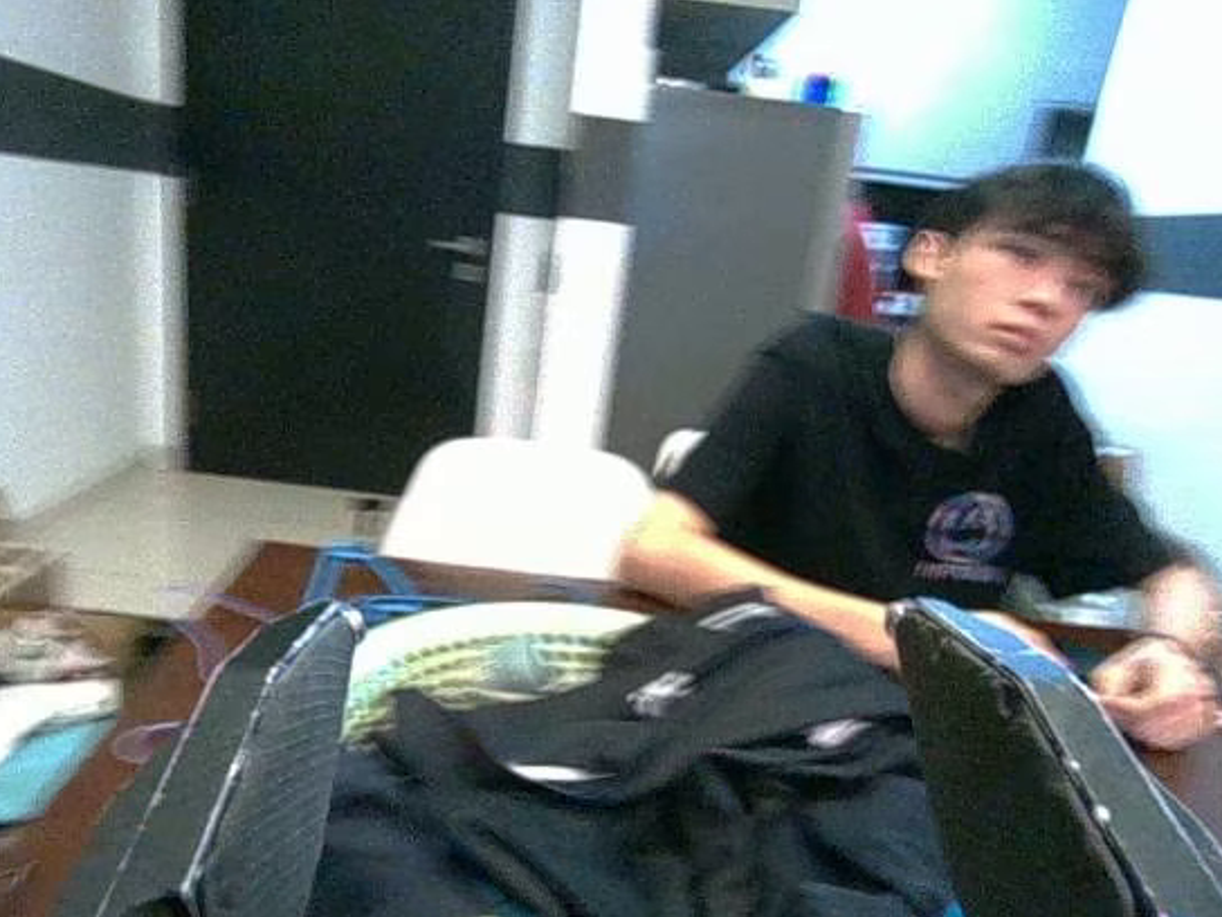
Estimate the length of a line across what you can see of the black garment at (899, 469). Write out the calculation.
Actual size ≈ 50.5 cm
Opposite edges: (710, 423), (1151, 531)
Size in the image = √((1151 − 710)² + (531 − 423)²) = 454 px
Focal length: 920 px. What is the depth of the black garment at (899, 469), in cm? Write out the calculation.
Distance from the camera = focal length × actual size ÷ size in the image = 920 × 50.5 ÷ 454 = 102.3 cm
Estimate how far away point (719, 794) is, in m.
0.41
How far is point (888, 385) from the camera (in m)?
0.97
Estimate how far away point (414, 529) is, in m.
1.04
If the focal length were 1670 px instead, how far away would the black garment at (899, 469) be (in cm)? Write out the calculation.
Distance from the camera = focal length × actual size ÷ size in the image = 1670 × 50.5 ÷ 454 = 185.8 cm
